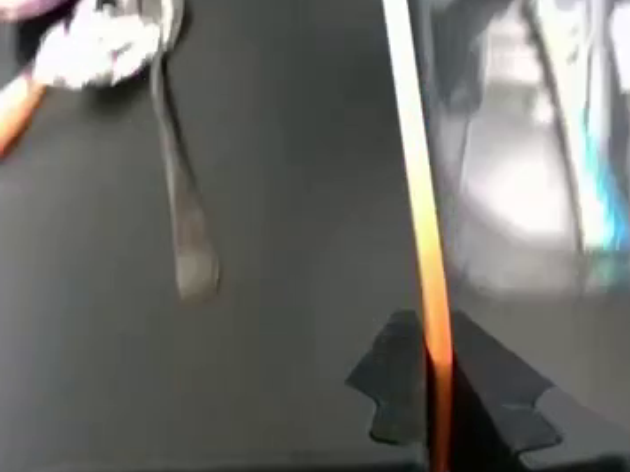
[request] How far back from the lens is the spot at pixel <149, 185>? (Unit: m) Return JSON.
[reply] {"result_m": 0.254}
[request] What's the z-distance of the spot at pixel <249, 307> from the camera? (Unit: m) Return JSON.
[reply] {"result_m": 0.232}
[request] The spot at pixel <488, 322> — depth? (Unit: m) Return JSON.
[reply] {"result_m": 0.219}
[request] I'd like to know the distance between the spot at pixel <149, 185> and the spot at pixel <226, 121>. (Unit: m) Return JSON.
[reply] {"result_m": 0.043}
